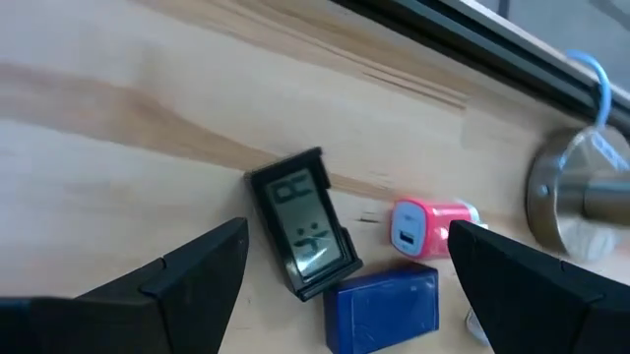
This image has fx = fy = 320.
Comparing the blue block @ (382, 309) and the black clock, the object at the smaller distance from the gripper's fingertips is the black clock.
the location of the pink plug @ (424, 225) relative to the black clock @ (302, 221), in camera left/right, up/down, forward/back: 2.3 inches to the right, 0.1 inches down and 0.4 inches forward
